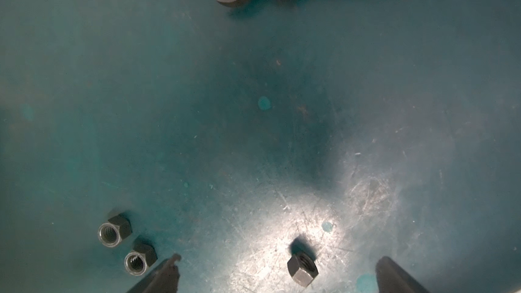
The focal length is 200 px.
1. A vertical partition drawn in the image halfway between the black nut at (141, 258) and the dark nut at (302, 270) splits the picture in two. Which part holds the dark nut at (302, 270): left or right? Return JSON.
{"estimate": "right"}
2. If the dark nut at (302, 270) and the black nut at (141, 258) traded places in a tray, with the black nut at (141, 258) moving to where the dark nut at (302, 270) is, which way in the image would the black nut at (141, 258) move, left or right? Return JSON.
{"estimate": "right"}
